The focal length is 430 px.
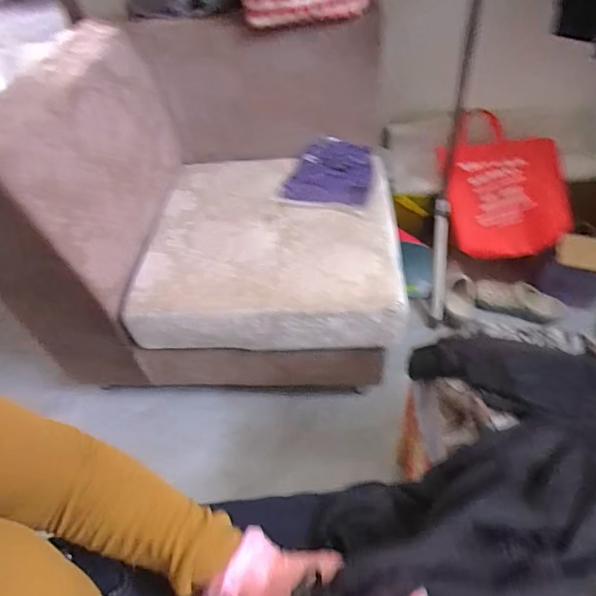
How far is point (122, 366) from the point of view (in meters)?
1.196

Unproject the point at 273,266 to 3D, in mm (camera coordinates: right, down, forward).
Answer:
(-61, -78, 1063)

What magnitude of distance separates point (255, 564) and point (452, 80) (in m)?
1.452

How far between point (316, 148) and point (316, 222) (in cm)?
30.8

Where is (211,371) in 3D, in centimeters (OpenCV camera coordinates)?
(-23.3, 19.8, 116.3)

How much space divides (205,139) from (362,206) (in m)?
0.601

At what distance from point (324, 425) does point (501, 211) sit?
0.848 metres

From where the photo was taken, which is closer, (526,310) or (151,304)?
(151,304)

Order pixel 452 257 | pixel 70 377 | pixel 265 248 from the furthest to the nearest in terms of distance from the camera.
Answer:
pixel 452 257, pixel 70 377, pixel 265 248

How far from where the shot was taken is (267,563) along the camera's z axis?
0.373 metres

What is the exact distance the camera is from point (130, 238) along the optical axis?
111.2 centimetres

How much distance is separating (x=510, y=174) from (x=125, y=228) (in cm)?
112.7

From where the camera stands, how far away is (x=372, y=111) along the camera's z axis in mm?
1400

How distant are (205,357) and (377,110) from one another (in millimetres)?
946

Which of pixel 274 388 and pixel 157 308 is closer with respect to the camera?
pixel 157 308

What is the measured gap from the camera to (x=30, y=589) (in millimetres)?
262

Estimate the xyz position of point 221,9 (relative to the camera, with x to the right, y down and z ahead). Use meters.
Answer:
(-0.220, -0.825, 1.235)

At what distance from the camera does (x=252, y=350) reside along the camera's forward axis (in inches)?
42.66

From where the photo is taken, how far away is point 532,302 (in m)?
1.410

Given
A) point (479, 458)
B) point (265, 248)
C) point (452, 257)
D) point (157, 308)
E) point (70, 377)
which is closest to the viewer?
point (479, 458)

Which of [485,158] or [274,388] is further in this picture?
[485,158]

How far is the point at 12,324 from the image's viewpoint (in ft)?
4.309

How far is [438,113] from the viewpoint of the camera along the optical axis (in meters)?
1.424
